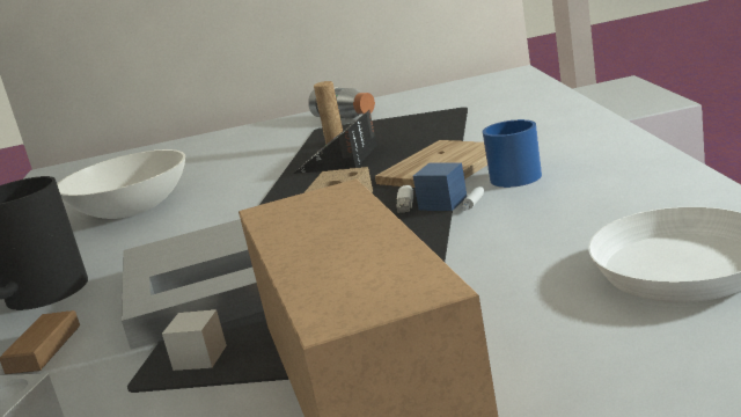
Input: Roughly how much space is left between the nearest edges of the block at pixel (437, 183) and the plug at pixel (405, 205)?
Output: 0.3 inches
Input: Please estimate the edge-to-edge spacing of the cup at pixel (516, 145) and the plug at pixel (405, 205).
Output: 3.1 inches
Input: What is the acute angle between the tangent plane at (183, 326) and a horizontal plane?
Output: 1°
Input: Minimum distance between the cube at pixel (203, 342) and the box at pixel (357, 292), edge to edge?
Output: 1.3 inches
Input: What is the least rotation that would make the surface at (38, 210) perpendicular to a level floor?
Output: 0°
